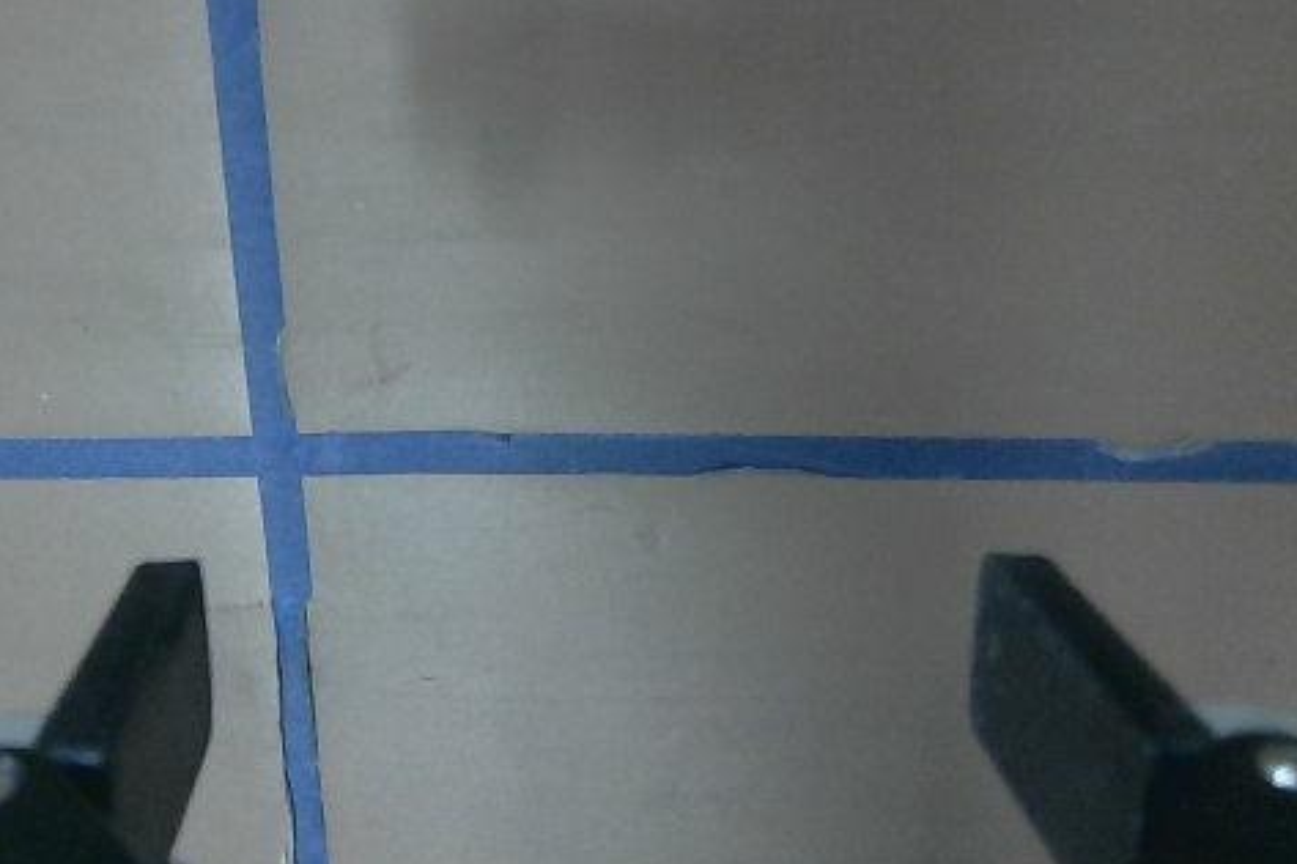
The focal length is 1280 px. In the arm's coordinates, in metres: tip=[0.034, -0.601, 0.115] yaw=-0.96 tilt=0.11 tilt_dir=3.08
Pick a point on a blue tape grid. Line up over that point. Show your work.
Blue tape grid: at (275, 453)
Where the gripper would land: (600, 305)
Offset right in the picture ≈ -0.072 m
Offset up in the picture ≈ -0.035 m
Picture right, in the arm's axes = (cos(yaw), sin(yaw)) = (cos(-0.96), sin(-0.96)) = (0.574, -0.819)
Picture up, in the arm's axes = (-sin(yaw), cos(yaw)) = (0.819, 0.574)
Move = offset right × picture right + offset up × picture up = -0.072 × (0.574, -0.819) + (-0.035) × (0.819, 0.574) = (-0.070, 0.039) m
New position = tip + move = (0.034, -0.601) + (-0.070, 0.039) = (-0.036, -0.562) m
Distance to move = √((-0.070)² + 0.039²) = 0.080 m
Already lined up (within 0.02 m)? 0.080 ≥ 0.02, so no
